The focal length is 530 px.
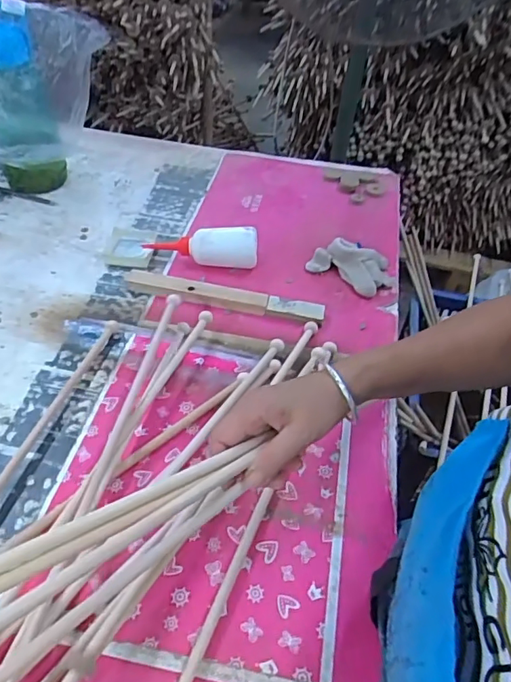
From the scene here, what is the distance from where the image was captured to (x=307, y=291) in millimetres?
780

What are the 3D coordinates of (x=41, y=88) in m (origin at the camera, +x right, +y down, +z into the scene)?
(-0.332, -0.391, 0.813)

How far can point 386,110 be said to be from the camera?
148.9cm

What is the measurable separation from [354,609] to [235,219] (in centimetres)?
64.9

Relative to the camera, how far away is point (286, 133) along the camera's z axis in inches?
65.02

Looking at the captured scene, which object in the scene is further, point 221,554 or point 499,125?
point 499,125

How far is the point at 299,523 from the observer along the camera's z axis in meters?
0.535

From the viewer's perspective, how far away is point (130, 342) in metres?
0.697

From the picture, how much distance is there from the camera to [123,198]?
928 mm

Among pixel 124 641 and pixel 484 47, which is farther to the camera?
pixel 484 47

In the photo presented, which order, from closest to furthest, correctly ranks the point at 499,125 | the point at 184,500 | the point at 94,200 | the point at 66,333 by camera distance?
the point at 184,500
the point at 66,333
the point at 94,200
the point at 499,125

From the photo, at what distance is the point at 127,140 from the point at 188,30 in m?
0.422

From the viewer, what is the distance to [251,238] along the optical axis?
0.780 m

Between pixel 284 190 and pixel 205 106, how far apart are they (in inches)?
33.73

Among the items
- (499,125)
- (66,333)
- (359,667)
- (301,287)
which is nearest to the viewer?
(359,667)

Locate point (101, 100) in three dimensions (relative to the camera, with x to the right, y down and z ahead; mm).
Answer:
(-427, -665, 1454)

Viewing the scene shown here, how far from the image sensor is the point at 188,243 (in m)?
0.805

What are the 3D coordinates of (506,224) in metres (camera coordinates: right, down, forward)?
(0.792, -0.369, 1.656)

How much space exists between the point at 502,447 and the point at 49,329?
0.586m

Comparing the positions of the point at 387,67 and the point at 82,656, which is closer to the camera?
the point at 82,656

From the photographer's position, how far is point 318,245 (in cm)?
87.0

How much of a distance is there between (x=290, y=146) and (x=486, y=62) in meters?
0.591

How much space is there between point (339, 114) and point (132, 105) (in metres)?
0.591
